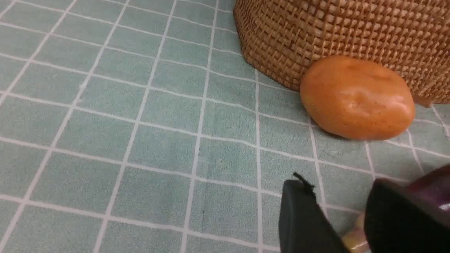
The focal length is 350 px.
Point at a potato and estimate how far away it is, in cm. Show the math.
Pixel: (356, 97)
Opposite edges: (349, 138), (365, 60)
Apparent size = sqrt((365 - 349)^2 + (138 - 60)^2) = 80 px
Actual size ≈ 6.7 cm
Distance from the camera = focal length * actual size / apparent size = 350 * 6.7 / 80 = 29.3 cm
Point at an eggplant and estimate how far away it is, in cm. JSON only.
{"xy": [434, 189], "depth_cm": 23.9}
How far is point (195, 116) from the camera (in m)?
0.289
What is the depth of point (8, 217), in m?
0.203
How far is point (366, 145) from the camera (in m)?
0.306
